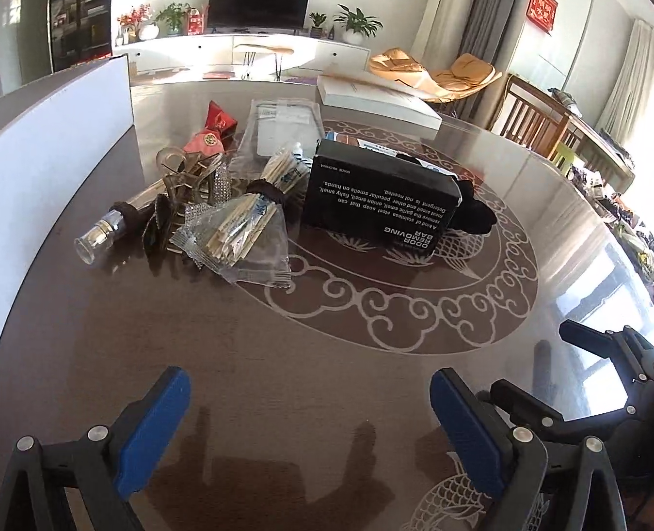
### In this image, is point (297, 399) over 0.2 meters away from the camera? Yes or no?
no

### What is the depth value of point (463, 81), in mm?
1719 millimeters

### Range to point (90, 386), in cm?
11.1 centimeters

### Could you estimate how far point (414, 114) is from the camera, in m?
0.447 meters

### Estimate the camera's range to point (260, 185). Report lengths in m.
0.193 meters

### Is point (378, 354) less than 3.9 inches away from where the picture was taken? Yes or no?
no

